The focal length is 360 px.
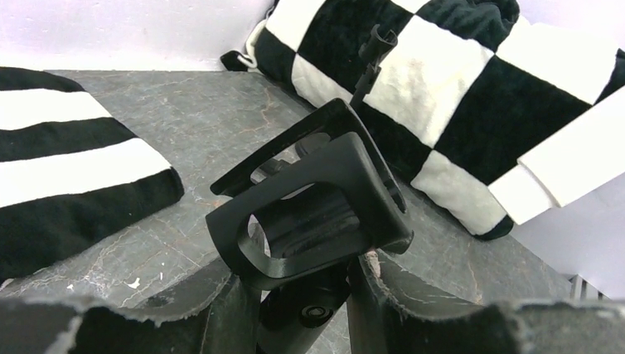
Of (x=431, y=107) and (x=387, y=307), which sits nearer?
(x=387, y=307)

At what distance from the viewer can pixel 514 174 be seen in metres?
0.178

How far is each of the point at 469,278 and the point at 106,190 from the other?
0.467 metres

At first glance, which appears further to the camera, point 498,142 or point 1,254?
point 498,142

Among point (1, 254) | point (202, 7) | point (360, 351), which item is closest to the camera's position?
point (360, 351)

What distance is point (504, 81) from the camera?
0.504 meters

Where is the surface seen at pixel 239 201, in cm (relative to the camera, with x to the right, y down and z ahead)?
(-1.8, 0.6, 8.9)

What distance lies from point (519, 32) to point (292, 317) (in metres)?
0.562

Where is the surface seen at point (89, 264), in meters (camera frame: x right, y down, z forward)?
(-0.187, 0.073, 0.293)

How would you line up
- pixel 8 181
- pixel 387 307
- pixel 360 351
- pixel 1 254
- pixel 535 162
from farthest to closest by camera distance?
pixel 8 181 > pixel 1 254 > pixel 535 162 > pixel 360 351 > pixel 387 307

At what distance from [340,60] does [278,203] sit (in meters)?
0.553

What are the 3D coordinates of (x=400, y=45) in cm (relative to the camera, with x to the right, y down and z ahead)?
(13.6, -20.4, 56.0)

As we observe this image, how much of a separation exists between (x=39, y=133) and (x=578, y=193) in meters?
0.426

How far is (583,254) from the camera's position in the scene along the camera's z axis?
64.3 cm

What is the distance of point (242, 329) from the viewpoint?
0.292 ft

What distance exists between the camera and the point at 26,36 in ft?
1.515

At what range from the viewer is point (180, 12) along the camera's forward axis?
59.4cm

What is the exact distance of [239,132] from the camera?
0.548 metres

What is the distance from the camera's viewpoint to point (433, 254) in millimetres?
514

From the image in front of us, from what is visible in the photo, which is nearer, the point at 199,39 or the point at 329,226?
the point at 329,226

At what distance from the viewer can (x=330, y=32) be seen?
61.4cm

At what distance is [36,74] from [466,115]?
0.549 m
